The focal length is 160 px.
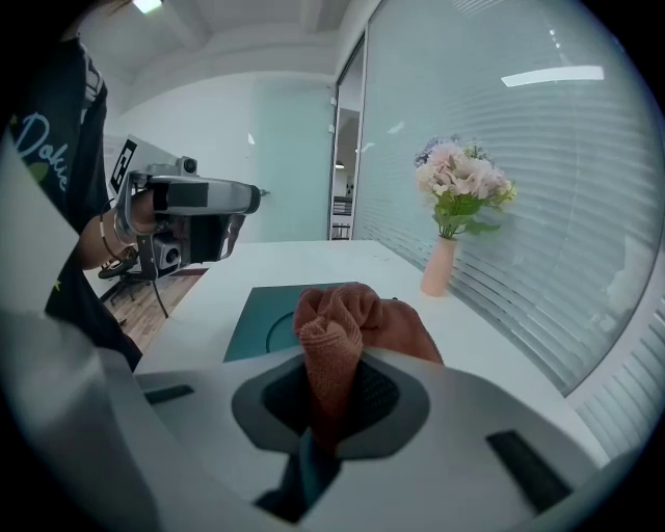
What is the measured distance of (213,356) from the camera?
0.530 ft

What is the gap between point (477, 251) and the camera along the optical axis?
279 millimetres

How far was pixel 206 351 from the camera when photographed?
0.17m

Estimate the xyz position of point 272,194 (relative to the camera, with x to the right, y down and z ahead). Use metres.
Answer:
(-0.715, -0.811, 1.633)

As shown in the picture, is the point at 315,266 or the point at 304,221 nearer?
the point at 315,266

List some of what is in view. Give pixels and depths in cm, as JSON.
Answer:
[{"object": "box", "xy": [260, 318], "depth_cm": 15.1}]

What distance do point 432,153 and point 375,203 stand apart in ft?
1.78

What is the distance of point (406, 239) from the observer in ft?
1.76

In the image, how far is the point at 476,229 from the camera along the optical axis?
228 millimetres

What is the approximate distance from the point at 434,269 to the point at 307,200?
1.74 m

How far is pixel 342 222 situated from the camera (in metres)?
2.38

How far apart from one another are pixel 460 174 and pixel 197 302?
1.631ft

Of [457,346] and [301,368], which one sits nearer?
[301,368]

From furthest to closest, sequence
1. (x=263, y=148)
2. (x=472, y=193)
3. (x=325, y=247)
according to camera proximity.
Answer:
(x=263, y=148)
(x=325, y=247)
(x=472, y=193)

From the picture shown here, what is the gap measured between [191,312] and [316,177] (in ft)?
6.01

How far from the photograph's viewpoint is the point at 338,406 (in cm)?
7.7

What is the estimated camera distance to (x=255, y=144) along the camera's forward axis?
1363mm

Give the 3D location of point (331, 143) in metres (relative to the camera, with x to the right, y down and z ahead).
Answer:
(-0.038, -1.414, 1.550)
